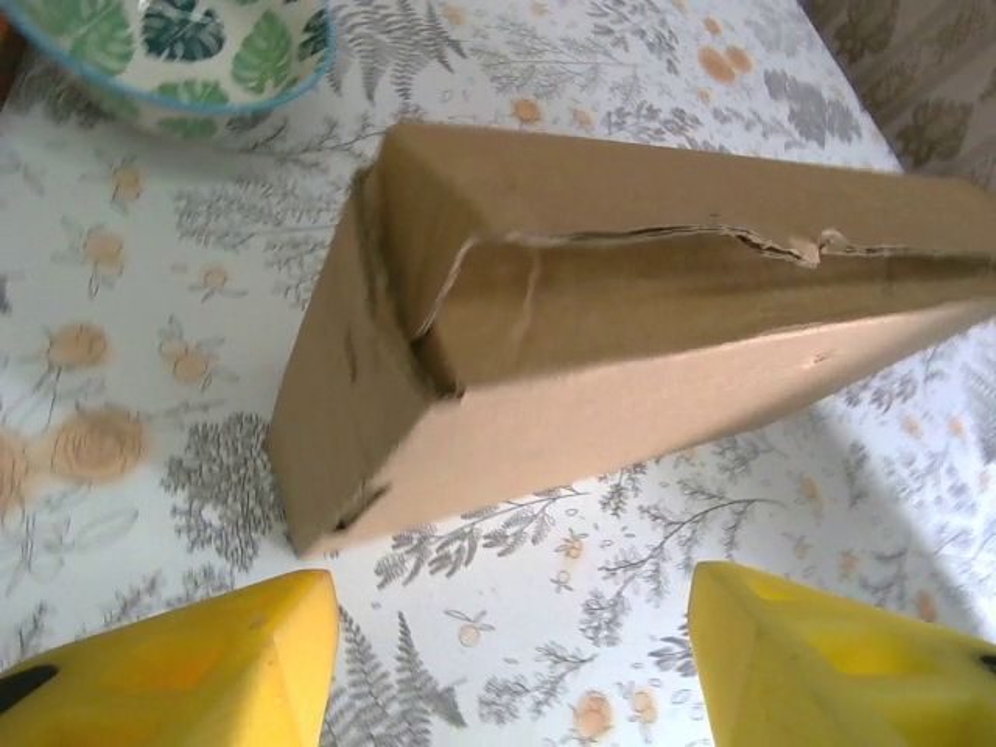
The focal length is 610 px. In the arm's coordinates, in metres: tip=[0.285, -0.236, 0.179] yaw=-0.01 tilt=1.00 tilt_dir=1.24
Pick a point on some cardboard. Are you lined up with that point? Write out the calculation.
Cardboard: at (545, 310)
Going straight down, the gripper lands at: (320, 649)
Offset right in the picture ≈ 0.008 m
Offset up in the picture ≈ 0.055 m
Picture right, in the arm's axes = (cos(yaw), sin(yaw)) = (cos(-0.01), sin(-0.01)) = (1.000, -0.010)
Picture up, in the arm's axes = (-sin(yaw), cos(yaw)) = (0.010, 1.000)
Move = offset right × picture right + offset up × picture up = 0.008 × (1.000, -0.010) + 0.055 × (0.010, 1.000) = (0.009, 0.055) m
Goal = tip + move = (0.285, -0.236) + (0.009, 0.055) = (0.294, -0.181) m
Distance to move = √(0.009² + 0.055²) = 0.056 m
Lined up (within 0.02 m)? 0.056 ≥ 0.02, so no
